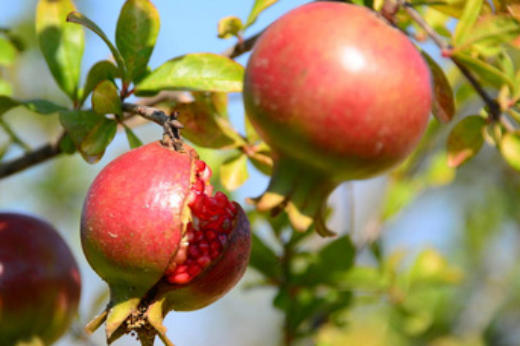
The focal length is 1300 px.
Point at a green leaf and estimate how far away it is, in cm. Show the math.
Pixel: (195, 75)
Edges: (137, 85), (242, 72)
Apparent size = √((242 - 137)² + (85 - 72)²) = 106 px
Real size ≈ 4.9 cm
Depth = focal length × real size / apparent size = 1300 × 4.9 / 106 = 60.1 cm
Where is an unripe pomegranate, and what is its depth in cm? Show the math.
Pixel: (335, 102)
Edges: (298, 208), (365, 8)
Apparent size = √((365 - 298)² + (208 - 8)²) = 211 px
Real size ≈ 8.2 cm
Depth = focal length × real size / apparent size = 1300 × 8.2 / 211 = 50.5 cm
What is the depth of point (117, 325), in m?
0.548
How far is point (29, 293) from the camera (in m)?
0.632
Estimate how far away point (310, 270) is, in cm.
76.0
